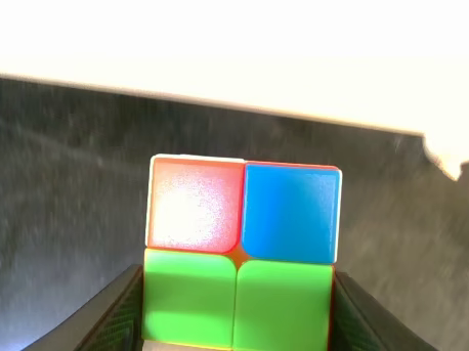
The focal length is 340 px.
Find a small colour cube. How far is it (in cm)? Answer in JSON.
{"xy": [284, 289], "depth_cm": 8.3}
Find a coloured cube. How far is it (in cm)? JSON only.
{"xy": [291, 213], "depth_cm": 8.4}
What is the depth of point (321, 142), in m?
0.32
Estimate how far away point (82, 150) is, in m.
0.27
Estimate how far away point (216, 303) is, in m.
0.08
